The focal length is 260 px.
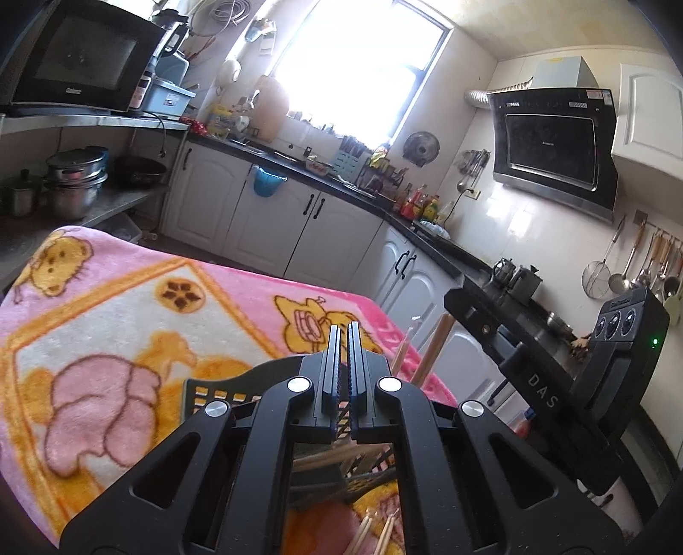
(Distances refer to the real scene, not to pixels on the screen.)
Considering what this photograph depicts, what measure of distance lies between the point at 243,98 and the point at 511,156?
5.407 ft

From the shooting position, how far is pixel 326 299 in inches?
23.80

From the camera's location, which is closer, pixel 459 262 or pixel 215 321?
pixel 215 321

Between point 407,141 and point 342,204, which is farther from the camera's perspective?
point 407,141

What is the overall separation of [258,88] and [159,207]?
106.8 centimetres

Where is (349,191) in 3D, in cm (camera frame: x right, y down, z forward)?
(5.1, -47.8, 151.7)

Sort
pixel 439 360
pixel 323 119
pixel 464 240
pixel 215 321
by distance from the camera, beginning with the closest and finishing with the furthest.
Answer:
pixel 215 321 → pixel 439 360 → pixel 464 240 → pixel 323 119

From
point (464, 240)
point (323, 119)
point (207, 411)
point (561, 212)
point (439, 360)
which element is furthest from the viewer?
point (323, 119)

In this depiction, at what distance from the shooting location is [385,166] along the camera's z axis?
6.049 feet

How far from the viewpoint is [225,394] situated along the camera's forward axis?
161 millimetres

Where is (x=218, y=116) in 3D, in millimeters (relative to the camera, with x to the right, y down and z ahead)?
(-842, -1076, 1442)

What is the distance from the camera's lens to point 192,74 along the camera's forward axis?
1.09 meters

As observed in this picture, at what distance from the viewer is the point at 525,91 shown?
854mm

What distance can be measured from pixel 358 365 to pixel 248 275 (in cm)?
49.1

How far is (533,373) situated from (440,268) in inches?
36.14

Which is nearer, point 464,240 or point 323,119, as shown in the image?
point 464,240

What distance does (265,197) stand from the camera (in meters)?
1.34

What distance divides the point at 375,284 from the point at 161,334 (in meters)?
1.18

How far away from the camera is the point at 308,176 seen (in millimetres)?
1347

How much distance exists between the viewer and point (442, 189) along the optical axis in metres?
1.97

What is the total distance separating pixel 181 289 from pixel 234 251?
114.6 cm

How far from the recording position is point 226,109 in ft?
4.79

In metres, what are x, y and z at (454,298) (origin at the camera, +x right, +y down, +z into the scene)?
(0.077, 0.018, 0.166)
